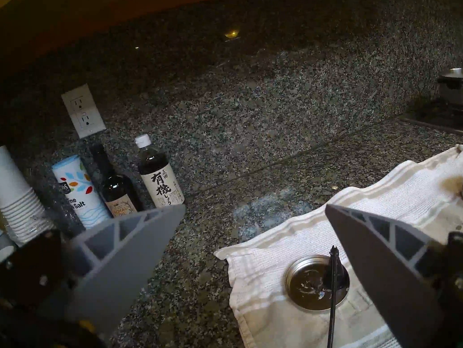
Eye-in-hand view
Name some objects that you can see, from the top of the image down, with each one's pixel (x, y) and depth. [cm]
1. white electrical outlet: [87, 120]; 45.7 cm
2. soy sauce bottle: [155, 170]; 45.2 cm
3. dark glass bottle: [118, 192]; 44.8 cm
4. round metal lid: [303, 282]; 26.8 cm

